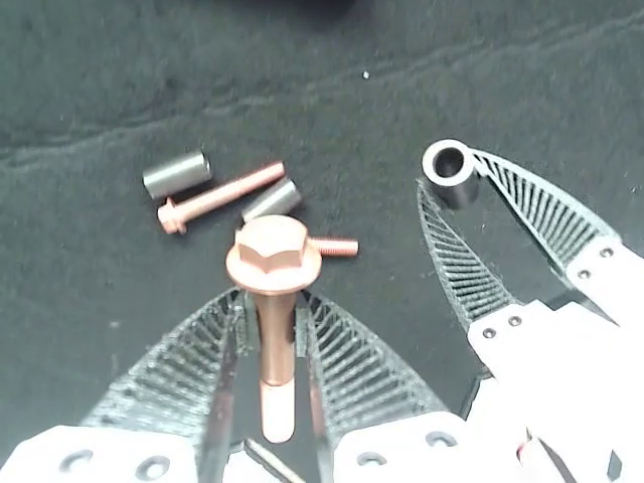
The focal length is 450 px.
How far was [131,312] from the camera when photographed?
0.928 ft

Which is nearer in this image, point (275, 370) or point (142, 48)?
point (275, 370)

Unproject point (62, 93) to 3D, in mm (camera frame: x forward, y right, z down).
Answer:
(281, -160, -89)

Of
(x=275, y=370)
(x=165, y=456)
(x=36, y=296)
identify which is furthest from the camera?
(x=36, y=296)

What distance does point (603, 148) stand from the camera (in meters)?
0.30

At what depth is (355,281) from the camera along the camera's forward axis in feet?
0.95

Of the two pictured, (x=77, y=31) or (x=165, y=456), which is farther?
(x=77, y=31)

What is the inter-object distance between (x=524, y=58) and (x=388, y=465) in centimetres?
29.5

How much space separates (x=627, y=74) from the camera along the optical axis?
29.9cm

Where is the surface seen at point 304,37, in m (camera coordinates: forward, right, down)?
(0.288, -0.011, -0.126)

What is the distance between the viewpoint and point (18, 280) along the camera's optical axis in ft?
0.92

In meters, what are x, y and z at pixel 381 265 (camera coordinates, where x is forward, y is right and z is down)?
(0.292, 0.039, 0.018)

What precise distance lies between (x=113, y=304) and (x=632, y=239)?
0.34m

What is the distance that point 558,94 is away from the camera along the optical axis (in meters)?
0.30

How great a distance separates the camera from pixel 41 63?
0.922 ft

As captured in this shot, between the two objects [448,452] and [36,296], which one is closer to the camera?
[448,452]

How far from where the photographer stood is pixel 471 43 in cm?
29.4

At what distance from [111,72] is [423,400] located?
0.915 feet

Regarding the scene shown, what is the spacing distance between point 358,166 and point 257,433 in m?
0.18

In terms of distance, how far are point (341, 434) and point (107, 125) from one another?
263 millimetres

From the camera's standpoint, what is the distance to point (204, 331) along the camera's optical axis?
107 mm

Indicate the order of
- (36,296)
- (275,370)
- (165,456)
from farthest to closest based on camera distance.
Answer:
1. (36,296)
2. (275,370)
3. (165,456)
